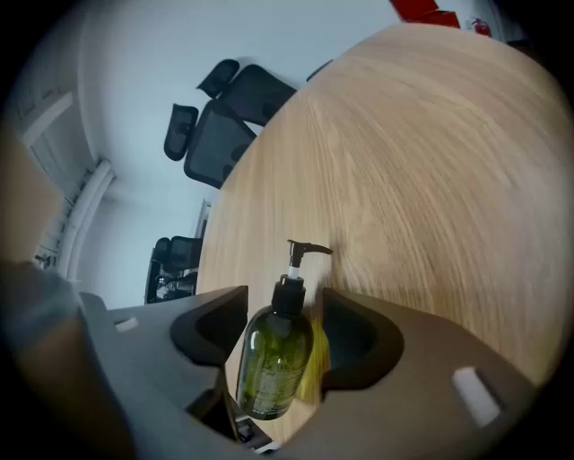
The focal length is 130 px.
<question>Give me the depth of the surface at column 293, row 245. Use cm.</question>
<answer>9.7 centimeters.</answer>
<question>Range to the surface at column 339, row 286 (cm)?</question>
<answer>10.4 centimeters.</answer>
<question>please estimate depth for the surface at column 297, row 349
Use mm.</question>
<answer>74 millimeters.</answer>
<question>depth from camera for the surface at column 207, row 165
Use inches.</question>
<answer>26.8 inches.</answer>
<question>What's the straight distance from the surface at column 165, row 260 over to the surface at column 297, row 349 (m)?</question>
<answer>1.310 meters.</answer>
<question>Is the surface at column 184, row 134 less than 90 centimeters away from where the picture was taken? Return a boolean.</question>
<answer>True</answer>
